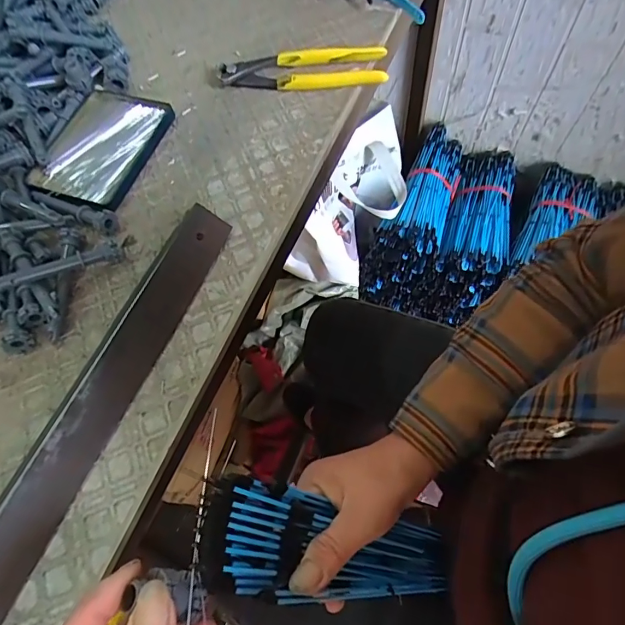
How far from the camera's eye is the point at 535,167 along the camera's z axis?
87.7 centimetres

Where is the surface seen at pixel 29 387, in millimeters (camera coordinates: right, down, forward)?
(-211, 56, 321)

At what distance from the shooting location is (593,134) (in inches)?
29.97

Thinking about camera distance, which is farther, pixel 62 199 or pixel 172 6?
pixel 172 6

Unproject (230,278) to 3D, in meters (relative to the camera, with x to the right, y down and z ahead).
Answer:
(-0.066, -0.027, 0.346)

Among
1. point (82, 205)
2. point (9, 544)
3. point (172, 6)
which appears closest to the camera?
point (9, 544)

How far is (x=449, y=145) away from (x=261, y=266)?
27.24 inches

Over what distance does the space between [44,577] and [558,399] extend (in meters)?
0.32

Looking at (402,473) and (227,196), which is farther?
(227,196)

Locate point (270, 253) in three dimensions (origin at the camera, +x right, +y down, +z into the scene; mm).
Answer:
(-35, -48, 352)

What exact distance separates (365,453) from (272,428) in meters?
0.73

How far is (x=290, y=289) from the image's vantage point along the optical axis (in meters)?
0.97

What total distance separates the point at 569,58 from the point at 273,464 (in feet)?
3.11

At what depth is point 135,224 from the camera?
0.38 m

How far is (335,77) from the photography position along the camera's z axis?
16.27 inches

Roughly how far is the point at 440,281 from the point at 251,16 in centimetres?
54.0

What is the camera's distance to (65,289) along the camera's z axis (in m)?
0.34

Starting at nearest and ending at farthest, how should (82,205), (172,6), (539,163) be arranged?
(82,205), (172,6), (539,163)

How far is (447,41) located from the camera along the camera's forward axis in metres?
0.75

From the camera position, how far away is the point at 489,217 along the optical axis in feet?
2.58

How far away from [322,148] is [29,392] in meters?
0.31

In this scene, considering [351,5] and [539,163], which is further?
[539,163]

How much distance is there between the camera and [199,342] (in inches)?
12.81
